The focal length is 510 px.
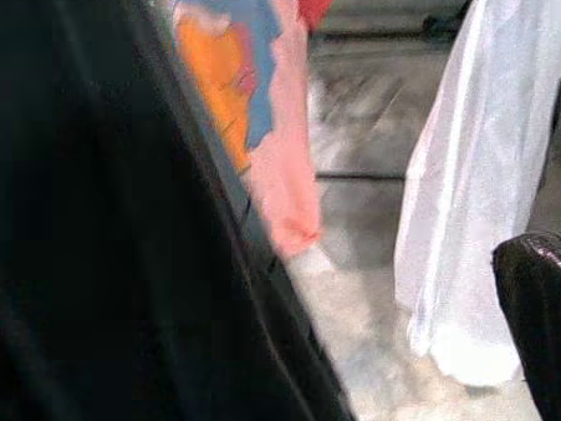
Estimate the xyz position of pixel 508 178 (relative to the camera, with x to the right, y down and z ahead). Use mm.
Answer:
(279, -39, 609)

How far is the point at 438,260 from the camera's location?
0.639m

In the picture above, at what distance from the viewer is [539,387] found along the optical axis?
3.22 inches

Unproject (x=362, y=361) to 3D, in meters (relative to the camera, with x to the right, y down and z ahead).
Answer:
(0.152, 0.280, 0.925)

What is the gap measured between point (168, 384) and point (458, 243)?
0.591m

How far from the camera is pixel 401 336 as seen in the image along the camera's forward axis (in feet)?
3.118

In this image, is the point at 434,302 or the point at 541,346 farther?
the point at 434,302

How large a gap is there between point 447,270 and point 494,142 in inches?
7.21

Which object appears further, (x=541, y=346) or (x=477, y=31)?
(x=477, y=31)

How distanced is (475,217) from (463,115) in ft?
0.445

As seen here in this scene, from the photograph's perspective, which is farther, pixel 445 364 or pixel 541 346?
pixel 445 364

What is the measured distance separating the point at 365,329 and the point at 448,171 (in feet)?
1.630

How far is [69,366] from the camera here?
0.070m

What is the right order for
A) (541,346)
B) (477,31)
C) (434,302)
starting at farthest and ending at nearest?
(434,302) > (477,31) > (541,346)

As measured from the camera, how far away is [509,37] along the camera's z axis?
515 millimetres

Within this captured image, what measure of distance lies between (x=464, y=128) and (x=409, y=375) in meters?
0.530

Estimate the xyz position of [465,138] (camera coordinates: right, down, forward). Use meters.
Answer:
(0.198, -0.076, 0.533)

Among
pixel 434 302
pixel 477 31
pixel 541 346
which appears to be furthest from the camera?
pixel 434 302

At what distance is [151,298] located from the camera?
7.5cm

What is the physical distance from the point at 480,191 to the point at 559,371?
0.536m

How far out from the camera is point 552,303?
7.8 cm

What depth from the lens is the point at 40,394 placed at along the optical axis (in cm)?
6.7

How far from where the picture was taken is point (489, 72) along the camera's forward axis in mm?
505
